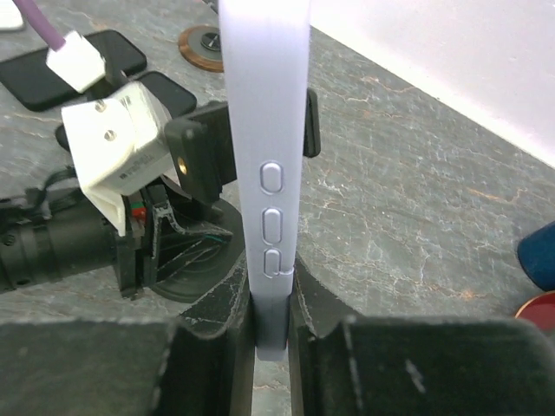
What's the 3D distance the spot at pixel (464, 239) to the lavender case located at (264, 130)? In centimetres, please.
44.9
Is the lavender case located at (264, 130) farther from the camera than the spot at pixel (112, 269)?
nope
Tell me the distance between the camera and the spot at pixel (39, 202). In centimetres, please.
19.6
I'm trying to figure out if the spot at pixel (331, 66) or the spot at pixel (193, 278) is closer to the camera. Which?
spot at pixel (193, 278)
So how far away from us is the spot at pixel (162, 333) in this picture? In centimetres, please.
3.3
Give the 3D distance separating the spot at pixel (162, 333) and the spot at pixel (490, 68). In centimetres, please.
67.0
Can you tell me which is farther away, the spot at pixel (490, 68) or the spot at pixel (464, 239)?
spot at pixel (490, 68)
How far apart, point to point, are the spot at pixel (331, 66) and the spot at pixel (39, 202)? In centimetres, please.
47.2
